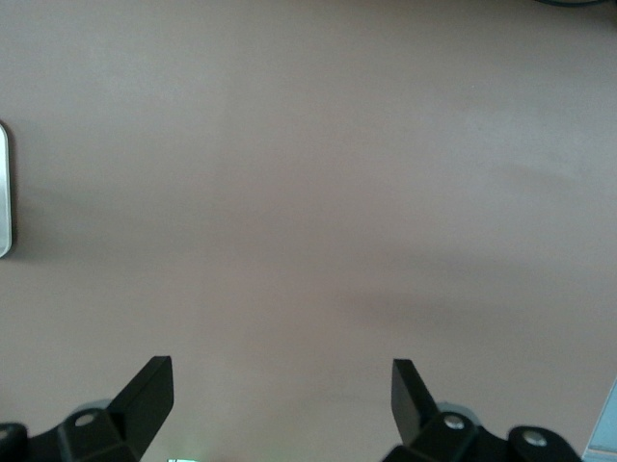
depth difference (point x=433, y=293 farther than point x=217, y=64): 8.3 cm
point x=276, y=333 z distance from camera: 62.5 cm
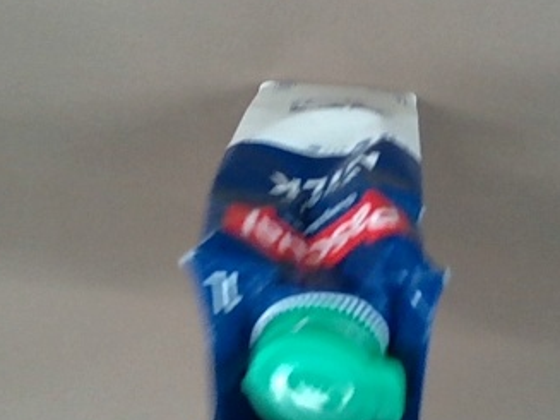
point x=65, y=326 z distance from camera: 37.7 cm
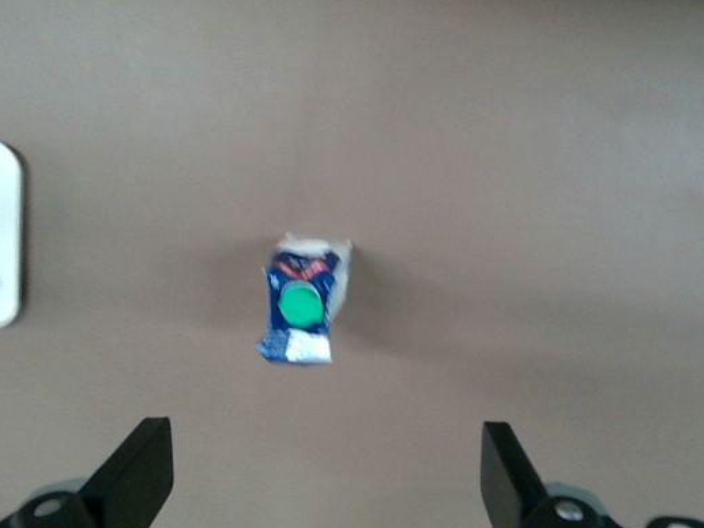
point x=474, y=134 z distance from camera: 57.4 cm
